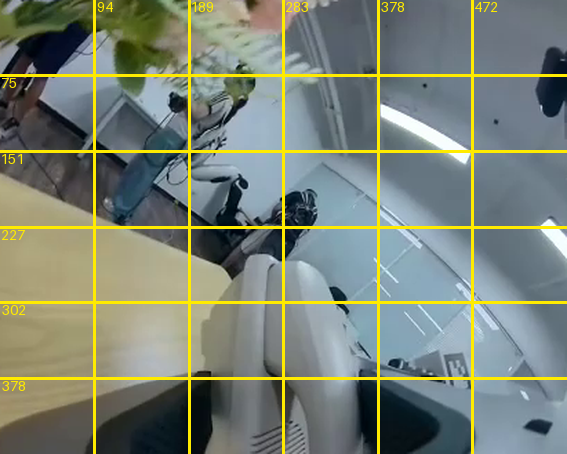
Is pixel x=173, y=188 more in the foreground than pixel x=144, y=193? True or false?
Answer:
false
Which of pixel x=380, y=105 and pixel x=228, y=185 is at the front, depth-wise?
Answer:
Pixel x=380, y=105 is closer.
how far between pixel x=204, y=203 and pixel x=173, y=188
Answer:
0.60 m
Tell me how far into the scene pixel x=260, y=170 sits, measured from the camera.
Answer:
Looks like 3.63 m.
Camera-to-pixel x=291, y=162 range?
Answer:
3.89 m or so.
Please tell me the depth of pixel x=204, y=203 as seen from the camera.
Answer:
Somewhere near 3.45 m.
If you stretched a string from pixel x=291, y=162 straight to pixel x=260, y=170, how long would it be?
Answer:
approx 0.65 m
